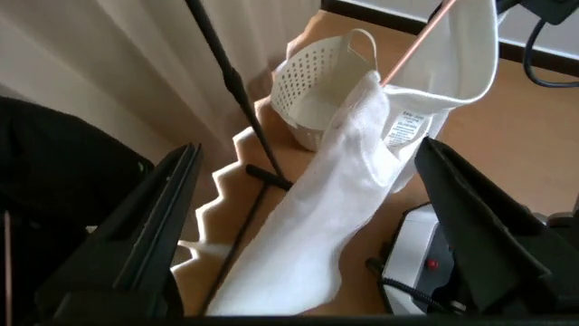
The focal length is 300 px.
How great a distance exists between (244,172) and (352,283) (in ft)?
2.163

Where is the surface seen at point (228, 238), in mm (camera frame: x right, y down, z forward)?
(-248, 321, 1240)

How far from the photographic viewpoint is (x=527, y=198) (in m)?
1.142

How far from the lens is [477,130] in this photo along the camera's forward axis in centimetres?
127.9

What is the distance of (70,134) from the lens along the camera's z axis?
0.430 meters

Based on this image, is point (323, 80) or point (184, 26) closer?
point (184, 26)

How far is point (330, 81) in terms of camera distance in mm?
1300

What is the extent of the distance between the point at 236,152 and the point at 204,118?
37.4 cm

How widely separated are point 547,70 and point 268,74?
4.153ft

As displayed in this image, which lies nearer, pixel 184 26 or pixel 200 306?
pixel 184 26

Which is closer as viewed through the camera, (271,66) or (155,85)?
(155,85)

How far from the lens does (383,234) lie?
1205mm

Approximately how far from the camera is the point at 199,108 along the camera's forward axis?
934 mm

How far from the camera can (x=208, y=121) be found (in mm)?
1021

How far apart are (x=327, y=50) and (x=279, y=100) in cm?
27.7

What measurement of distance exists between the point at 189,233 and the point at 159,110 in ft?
2.032

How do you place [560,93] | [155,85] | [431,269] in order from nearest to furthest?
[155,85]
[431,269]
[560,93]

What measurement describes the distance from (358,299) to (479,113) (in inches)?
38.38

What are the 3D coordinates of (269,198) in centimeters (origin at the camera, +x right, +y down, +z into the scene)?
(-7.7, 15.5, 126.9)

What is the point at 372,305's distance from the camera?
1.118m

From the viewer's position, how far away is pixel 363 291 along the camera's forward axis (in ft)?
3.755

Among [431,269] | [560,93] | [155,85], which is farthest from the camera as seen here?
[560,93]

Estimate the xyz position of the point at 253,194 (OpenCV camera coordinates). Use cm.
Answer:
(-14.6, 13.7, 129.3)
